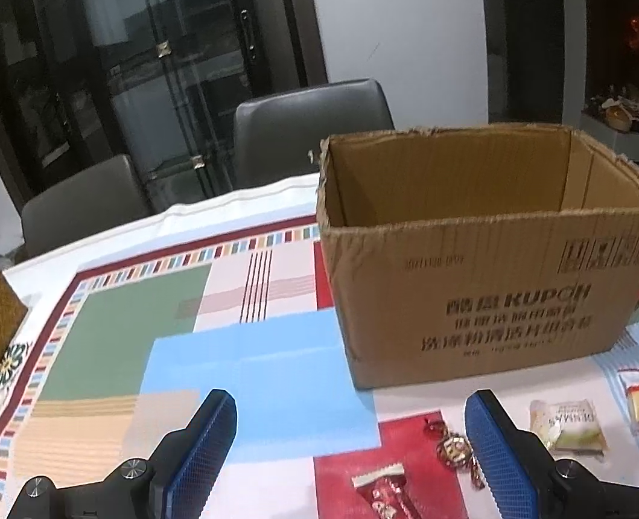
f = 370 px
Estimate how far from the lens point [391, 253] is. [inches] Around 8 inches
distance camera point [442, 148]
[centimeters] Around 30 centimeters
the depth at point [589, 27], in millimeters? Around 1544 millimeters
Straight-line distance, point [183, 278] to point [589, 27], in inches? Around 104 inches
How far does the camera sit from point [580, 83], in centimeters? Around 185 centimeters
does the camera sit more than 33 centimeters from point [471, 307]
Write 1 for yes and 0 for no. 0
